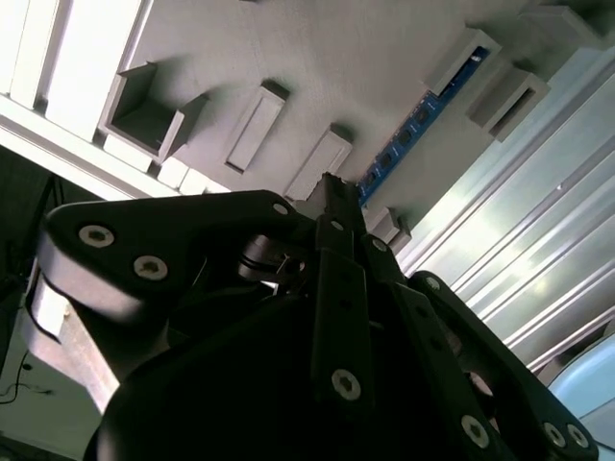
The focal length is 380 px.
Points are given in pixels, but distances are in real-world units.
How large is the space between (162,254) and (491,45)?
0.187 metres

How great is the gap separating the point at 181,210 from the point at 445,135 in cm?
18.8

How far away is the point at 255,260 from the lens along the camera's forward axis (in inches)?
4.40

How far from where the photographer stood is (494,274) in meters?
0.291

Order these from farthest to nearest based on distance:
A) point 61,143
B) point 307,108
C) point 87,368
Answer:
point 61,143, point 307,108, point 87,368

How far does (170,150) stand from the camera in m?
0.210

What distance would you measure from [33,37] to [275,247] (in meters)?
0.224

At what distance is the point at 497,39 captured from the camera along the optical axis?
0.674ft

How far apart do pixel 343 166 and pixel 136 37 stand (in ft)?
0.473

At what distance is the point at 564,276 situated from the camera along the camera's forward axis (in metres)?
0.288

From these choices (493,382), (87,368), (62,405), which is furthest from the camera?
(62,405)

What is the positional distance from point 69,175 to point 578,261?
377 mm

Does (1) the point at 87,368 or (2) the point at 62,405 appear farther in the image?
(2) the point at 62,405

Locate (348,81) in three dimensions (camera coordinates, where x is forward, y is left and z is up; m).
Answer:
(0.220, -0.024, 0.085)

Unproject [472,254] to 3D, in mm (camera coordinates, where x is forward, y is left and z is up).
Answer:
(283, -124, -20)

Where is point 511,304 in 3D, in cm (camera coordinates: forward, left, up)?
(30.5, -16.6, -6.3)

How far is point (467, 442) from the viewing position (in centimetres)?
6.4

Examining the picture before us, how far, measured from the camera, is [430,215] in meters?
0.268

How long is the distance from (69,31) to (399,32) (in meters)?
0.190

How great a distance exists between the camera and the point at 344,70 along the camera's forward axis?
0.217 meters

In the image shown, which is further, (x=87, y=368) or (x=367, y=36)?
(x=367, y=36)

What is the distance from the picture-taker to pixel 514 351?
0.329m

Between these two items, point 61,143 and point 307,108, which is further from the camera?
point 61,143
